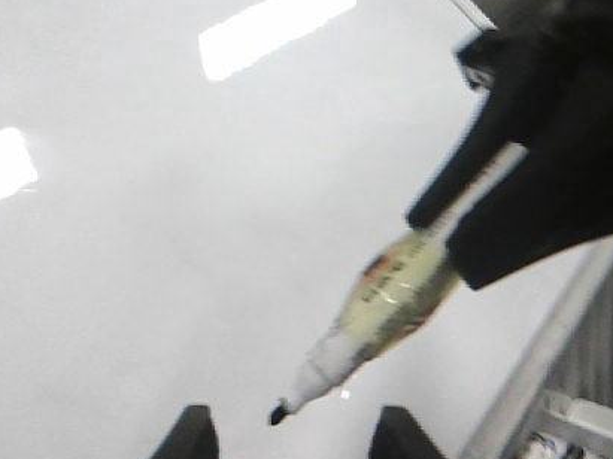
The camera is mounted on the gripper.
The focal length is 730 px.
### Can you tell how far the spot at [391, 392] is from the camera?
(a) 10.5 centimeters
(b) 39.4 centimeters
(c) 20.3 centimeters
b

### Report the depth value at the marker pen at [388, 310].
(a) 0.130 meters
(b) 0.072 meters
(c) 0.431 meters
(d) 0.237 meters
d

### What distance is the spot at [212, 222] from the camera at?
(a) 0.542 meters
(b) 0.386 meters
b

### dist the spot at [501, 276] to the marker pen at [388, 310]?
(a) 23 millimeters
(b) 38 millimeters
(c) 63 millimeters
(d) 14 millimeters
b

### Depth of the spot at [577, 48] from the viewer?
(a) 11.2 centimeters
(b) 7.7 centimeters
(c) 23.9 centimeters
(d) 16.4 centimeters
c

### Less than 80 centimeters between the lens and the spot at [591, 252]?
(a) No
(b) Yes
b

